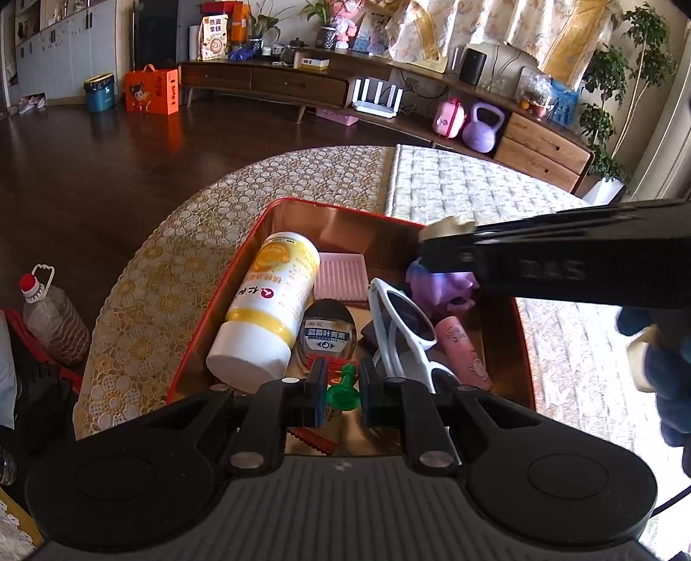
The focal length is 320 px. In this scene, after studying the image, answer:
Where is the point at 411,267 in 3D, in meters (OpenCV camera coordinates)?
(0.051, -0.015, 0.233)

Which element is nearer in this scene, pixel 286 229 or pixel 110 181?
pixel 286 229

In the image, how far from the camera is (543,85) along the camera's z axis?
3.902 ft

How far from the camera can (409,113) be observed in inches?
66.38

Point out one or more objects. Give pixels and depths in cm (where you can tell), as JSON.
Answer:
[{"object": "purple toy", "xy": [441, 287], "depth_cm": 21.5}, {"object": "long wooden sideboard", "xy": [302, 86], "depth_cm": 151.8}, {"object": "lace cloth", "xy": [173, 276]}, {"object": "red tin box", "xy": [216, 302], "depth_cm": 16.5}, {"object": "yellow-and-white bottle", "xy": [266, 311], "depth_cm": 17.6}, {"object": "pink tube", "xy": [462, 352], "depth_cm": 18.4}]

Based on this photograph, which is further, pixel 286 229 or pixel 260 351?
pixel 286 229

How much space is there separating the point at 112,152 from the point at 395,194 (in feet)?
5.665

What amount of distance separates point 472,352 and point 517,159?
165.0 cm

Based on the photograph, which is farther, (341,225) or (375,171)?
(375,171)

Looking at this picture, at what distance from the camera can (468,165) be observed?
491mm

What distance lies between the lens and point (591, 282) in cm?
6.9

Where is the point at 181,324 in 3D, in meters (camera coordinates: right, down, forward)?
(-0.119, 0.027, 0.219)

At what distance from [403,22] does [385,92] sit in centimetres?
44.1

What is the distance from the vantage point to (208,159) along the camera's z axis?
1343mm

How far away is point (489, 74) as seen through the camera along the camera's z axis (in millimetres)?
1425

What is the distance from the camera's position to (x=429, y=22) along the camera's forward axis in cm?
123.3

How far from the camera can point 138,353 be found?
0.642ft

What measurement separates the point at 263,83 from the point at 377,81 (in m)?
0.647
